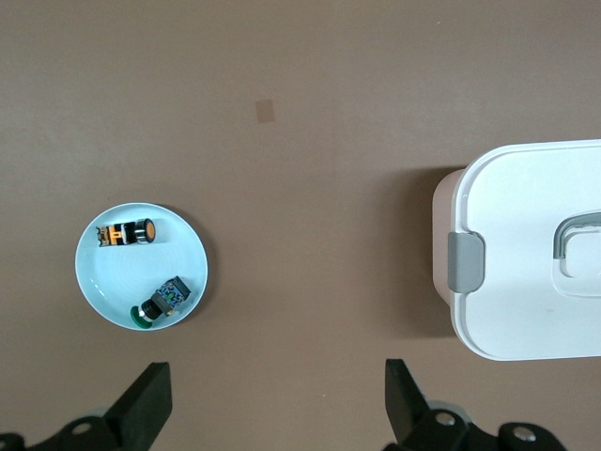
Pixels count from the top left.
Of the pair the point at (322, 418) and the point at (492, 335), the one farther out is the point at (322, 418).
